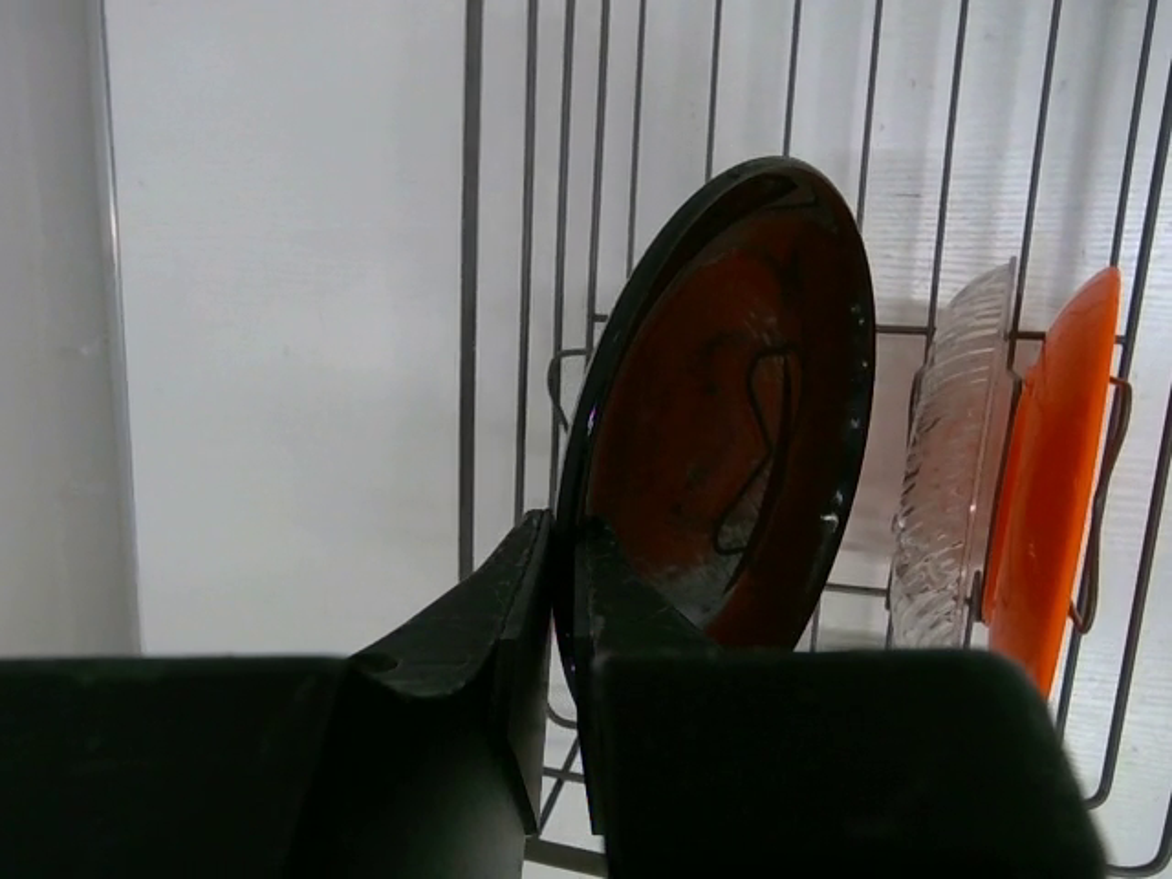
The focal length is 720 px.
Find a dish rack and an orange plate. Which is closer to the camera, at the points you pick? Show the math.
Dish rack: at (588, 196), depth ≈ 32.2 cm
Orange plate: at (1035, 553), depth ≈ 17.5 cm
Depths: 17.5 < 32.2
Answer: orange plate
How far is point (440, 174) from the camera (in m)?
0.336
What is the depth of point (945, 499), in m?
0.192
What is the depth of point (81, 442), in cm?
41.0
